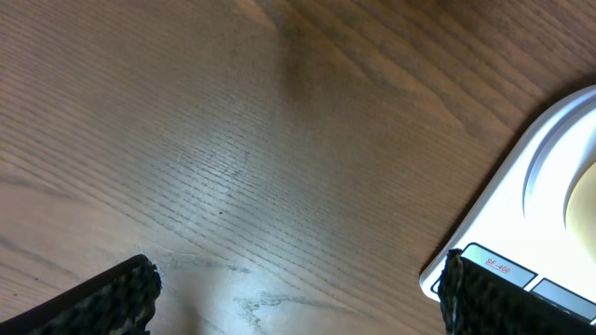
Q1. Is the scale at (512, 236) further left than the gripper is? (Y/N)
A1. N

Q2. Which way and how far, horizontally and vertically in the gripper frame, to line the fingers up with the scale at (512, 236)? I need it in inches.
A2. 6.4 in right; 3.0 in down

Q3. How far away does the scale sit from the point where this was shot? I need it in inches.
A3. Approximately 9.0 in

